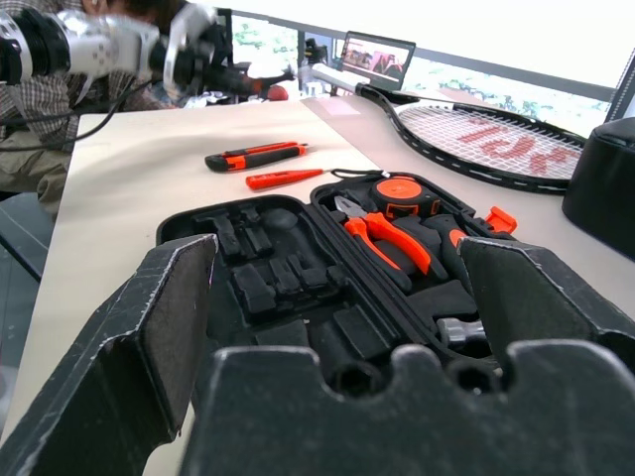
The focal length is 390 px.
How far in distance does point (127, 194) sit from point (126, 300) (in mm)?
427

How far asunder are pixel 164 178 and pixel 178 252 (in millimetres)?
438

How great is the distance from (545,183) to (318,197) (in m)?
0.29

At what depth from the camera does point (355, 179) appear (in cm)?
42.8

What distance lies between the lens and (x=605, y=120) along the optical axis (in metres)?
0.76

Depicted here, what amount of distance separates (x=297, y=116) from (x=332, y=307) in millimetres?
496

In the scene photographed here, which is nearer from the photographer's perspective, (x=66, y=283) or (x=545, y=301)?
(x=545, y=301)

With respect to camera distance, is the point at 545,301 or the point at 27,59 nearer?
the point at 545,301

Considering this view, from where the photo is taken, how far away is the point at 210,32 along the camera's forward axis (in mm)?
458

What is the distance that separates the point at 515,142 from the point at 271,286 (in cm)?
47.8

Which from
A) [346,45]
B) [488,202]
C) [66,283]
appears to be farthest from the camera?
[346,45]

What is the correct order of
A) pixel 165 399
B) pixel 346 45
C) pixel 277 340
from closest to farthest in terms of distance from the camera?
1. pixel 165 399
2. pixel 277 340
3. pixel 346 45

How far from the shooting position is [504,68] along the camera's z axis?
0.90 m

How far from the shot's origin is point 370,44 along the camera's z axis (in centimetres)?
100.9

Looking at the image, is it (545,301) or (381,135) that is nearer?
(545,301)

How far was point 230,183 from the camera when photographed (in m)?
0.48

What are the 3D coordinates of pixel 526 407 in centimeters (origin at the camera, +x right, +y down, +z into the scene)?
(2.4, 1.9, 4.3)

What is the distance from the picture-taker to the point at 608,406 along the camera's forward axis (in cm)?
4.2

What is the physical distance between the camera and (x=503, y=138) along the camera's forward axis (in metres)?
0.60

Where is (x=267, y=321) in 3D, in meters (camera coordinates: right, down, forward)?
(-0.031, 0.061, 0.282)

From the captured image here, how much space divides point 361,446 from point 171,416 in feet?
0.14

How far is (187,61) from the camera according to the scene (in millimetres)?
450

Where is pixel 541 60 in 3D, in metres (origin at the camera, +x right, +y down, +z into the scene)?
(0.502, -0.382, 0.847)
